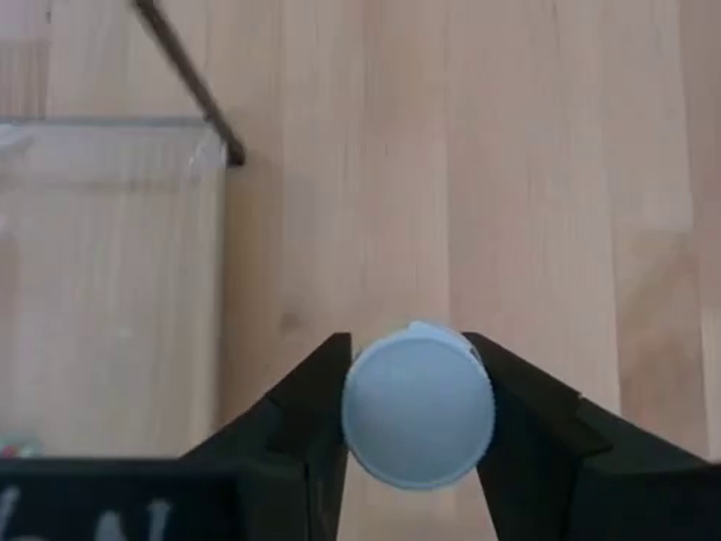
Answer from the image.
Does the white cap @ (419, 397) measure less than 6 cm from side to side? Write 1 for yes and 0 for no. 1
